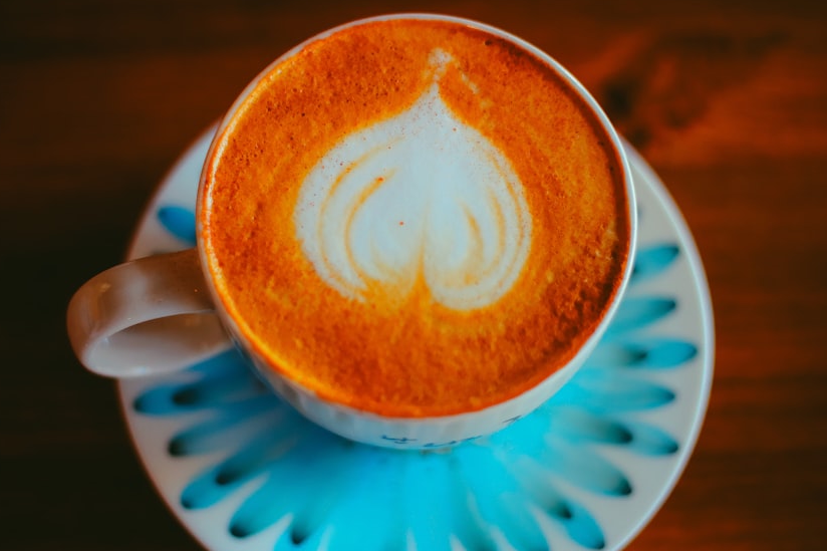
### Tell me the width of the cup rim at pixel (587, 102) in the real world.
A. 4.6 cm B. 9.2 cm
B

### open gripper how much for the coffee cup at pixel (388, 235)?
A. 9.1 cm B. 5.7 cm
A

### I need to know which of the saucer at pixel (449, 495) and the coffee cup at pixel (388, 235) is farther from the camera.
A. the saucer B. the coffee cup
A

